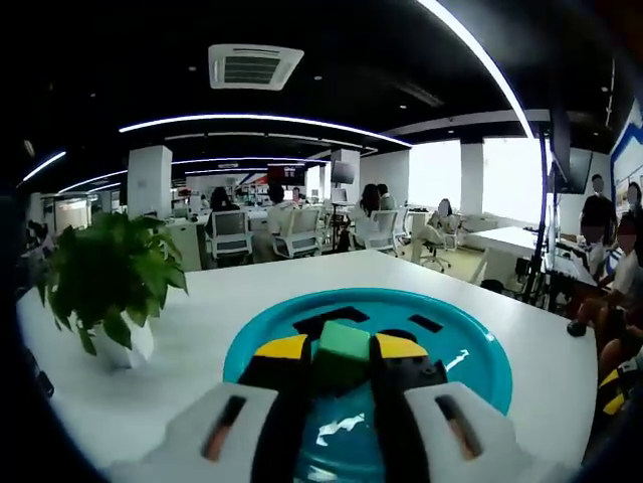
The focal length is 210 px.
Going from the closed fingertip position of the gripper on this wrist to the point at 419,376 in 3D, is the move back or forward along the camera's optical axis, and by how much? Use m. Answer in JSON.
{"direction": "back", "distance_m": 0.057}

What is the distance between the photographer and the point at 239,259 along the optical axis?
99.61 inches

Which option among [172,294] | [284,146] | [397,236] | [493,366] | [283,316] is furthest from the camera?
[284,146]

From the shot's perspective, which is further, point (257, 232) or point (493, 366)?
point (257, 232)

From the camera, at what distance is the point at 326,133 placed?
4.936 m

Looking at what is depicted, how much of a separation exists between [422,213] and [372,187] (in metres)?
2.023

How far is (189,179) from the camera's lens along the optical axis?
15.229 ft

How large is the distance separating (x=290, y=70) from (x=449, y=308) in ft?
8.482

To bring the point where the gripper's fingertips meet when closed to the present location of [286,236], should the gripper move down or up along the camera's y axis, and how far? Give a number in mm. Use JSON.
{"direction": "up", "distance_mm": 137}

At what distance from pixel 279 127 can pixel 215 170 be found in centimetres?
226.7

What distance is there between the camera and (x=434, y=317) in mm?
174

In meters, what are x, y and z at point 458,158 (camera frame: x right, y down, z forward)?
(2.859, -2.009, 4.051)

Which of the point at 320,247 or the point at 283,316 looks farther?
the point at 320,247

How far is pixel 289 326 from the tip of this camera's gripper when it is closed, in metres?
0.060

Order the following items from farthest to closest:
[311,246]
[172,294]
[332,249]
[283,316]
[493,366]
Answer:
[332,249], [311,246], [172,294], [283,316], [493,366]

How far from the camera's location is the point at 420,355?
0.272 feet

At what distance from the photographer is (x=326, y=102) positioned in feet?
10.364

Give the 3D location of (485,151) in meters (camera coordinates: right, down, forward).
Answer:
(3.306, -2.057, 3.477)

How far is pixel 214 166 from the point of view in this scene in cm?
491.9

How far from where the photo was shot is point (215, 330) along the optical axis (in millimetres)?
413

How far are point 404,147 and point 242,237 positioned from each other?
4862 mm

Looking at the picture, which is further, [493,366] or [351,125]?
[351,125]

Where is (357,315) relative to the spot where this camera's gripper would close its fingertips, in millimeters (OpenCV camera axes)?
(22, 14, 61)

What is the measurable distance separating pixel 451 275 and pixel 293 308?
3116mm

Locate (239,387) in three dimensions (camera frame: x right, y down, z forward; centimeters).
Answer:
(-3.3, 4.9, 5.5)

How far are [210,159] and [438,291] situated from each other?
618.2cm

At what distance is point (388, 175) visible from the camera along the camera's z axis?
5732 mm
